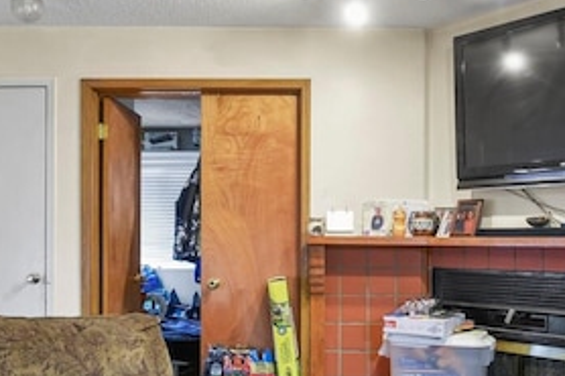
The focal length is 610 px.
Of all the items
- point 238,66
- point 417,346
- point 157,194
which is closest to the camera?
point 417,346

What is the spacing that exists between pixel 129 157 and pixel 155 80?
2.26 ft

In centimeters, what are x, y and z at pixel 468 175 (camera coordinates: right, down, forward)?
(100, -6, 317)

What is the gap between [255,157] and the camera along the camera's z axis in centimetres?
366

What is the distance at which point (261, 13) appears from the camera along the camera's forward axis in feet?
11.2

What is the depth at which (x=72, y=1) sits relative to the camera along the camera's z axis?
336 cm

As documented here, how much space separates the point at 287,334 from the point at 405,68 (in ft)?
5.47

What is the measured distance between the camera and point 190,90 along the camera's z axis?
371 centimetres

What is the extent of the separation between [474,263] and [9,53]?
2891mm

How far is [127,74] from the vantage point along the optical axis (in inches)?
146

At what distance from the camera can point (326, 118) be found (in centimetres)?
357

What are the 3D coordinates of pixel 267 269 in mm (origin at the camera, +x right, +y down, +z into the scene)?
(-76, 488, 3603)

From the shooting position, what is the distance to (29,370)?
2039mm

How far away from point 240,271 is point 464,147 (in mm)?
1462

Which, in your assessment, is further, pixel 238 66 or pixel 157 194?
pixel 157 194

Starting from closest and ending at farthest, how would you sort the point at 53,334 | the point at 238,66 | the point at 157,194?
the point at 53,334 < the point at 238,66 < the point at 157,194

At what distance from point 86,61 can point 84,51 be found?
59mm

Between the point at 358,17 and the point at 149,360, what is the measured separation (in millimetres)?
1857

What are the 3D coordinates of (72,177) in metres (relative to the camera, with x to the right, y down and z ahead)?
(-1.18, -0.04, 3.66)

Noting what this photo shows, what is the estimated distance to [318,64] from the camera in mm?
3597

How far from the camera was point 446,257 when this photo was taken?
3321 mm

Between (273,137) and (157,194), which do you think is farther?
(157,194)

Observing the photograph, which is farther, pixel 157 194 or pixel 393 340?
pixel 157 194
